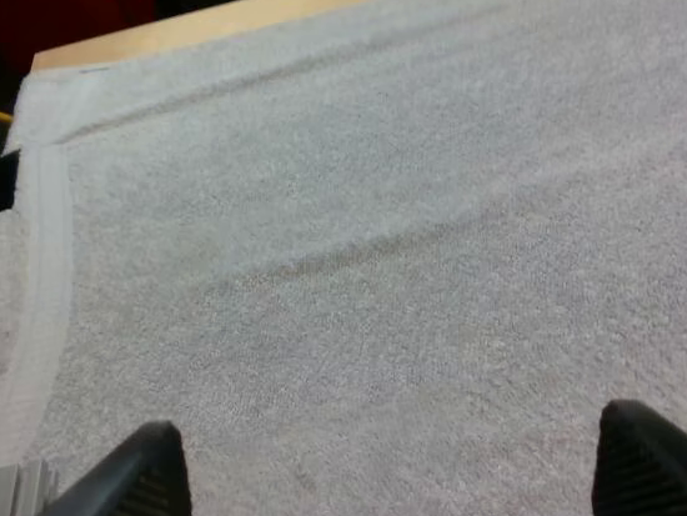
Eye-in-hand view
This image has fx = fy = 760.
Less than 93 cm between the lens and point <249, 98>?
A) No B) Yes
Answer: B) Yes
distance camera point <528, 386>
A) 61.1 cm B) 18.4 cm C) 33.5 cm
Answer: C) 33.5 cm
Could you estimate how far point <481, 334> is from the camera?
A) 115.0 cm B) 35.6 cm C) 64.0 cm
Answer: B) 35.6 cm
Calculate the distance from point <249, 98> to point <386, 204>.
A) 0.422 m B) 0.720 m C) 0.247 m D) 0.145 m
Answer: D) 0.145 m
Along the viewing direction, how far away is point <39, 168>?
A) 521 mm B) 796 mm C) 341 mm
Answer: A) 521 mm
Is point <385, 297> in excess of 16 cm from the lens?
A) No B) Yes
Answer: B) Yes
